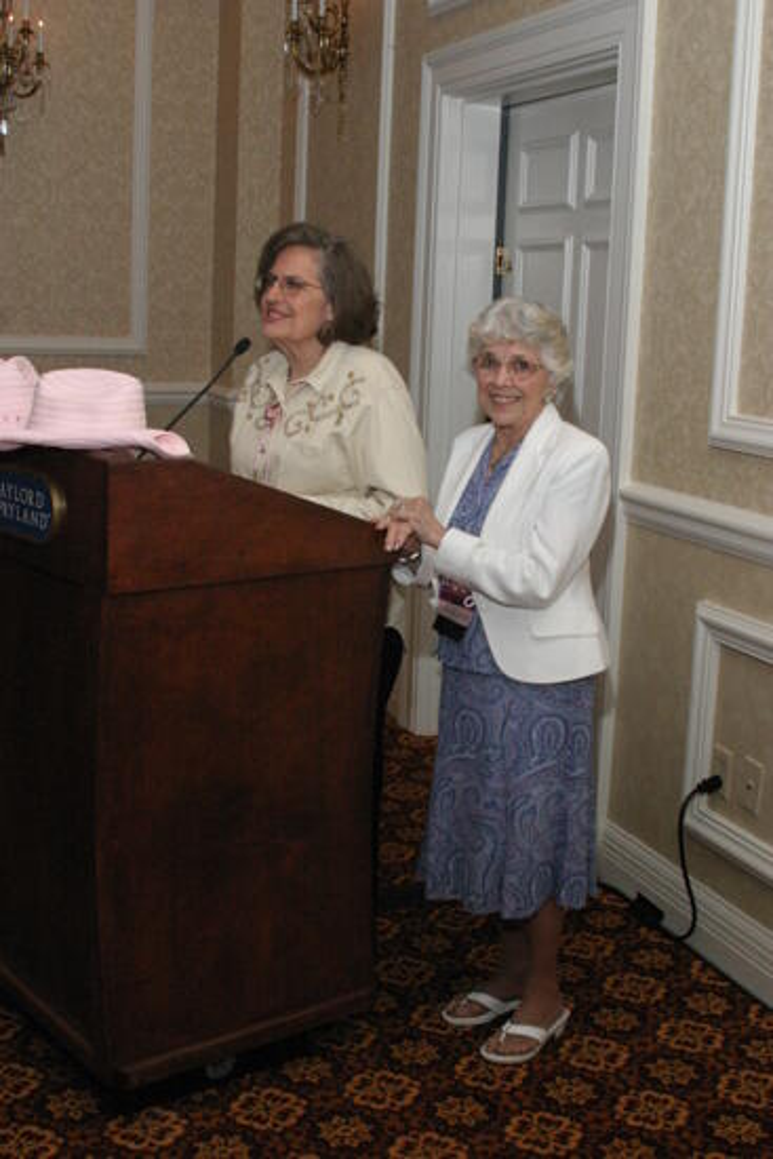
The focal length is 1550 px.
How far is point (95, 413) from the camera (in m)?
2.531
